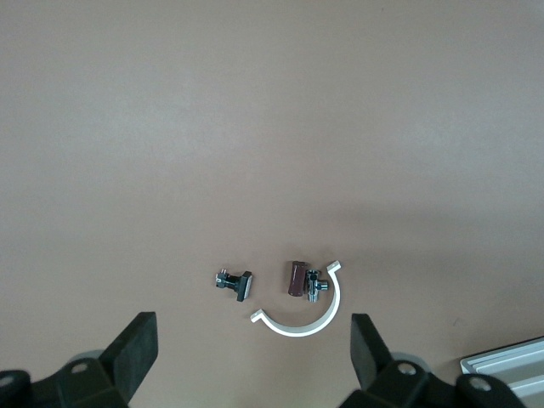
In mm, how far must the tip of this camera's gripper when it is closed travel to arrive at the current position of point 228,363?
559

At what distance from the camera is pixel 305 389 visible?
2.182 ft

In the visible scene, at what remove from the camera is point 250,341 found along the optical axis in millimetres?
651

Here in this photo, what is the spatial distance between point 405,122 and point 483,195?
205 mm

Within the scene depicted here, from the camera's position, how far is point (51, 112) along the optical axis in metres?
0.59

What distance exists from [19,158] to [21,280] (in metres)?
0.23

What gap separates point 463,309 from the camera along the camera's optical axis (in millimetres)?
646

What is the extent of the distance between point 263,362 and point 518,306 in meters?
0.52

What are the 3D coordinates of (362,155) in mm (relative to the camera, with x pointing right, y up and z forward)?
(161, 97, 605)

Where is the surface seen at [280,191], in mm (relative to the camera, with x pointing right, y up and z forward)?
(12, 30, 614)

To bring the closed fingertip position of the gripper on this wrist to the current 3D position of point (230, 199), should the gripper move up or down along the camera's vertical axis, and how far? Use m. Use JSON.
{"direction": "up", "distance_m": 0.078}

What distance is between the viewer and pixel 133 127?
0.60 metres

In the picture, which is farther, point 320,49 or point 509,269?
point 509,269

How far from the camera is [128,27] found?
22.54 inches

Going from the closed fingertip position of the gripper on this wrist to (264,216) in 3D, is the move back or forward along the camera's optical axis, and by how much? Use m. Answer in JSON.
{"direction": "forward", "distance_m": 0.455}

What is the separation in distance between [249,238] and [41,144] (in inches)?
16.51

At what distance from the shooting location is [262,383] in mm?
663

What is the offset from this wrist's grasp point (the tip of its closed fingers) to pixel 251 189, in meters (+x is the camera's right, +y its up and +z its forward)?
(-0.033, 0.097, 0.449)

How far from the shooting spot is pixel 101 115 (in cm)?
59.3

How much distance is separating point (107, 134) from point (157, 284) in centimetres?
29.5

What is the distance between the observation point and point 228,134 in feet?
1.97

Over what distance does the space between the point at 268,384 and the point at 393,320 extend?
0.28 m

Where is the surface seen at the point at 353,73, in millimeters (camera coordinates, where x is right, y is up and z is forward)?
(140, 239, 586)

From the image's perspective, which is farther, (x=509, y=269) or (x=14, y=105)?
(x=509, y=269)
